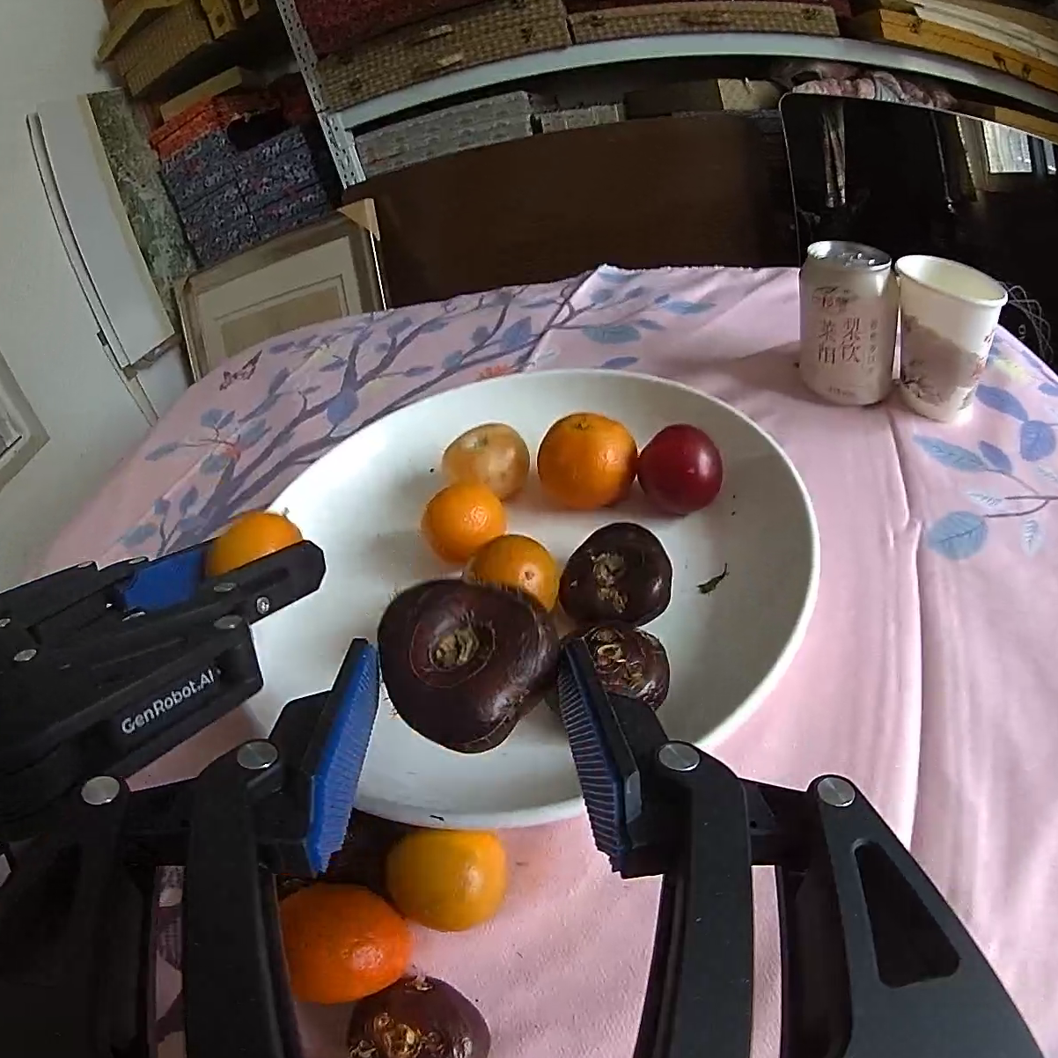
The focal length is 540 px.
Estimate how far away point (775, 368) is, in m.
0.312
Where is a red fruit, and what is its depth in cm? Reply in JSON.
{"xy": [679, 467], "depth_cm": 21.6}
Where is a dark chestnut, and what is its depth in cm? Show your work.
Position in the image: (465, 654)
Edges: (380, 653), (553, 681)
Size in the image = √((553 − 380)² + (681 − 653)²) = 175 px
Real size ≈ 3.9 cm
Depth = focal length × real size ÷ size in the image = 540 × 3.9 ÷ 175 = 12.0 cm
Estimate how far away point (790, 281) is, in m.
0.395
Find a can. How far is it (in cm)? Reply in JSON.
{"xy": [846, 281], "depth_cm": 22.3}
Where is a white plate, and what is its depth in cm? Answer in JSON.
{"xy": [357, 503], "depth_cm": 29.9}
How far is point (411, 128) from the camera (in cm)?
94.6
